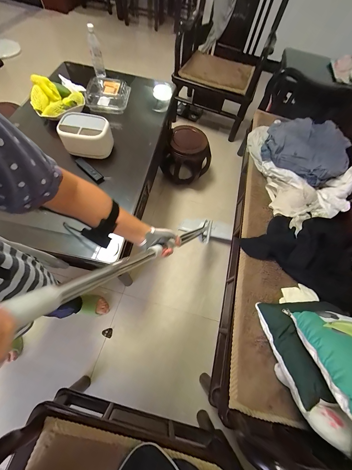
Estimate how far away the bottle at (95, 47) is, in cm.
107.0
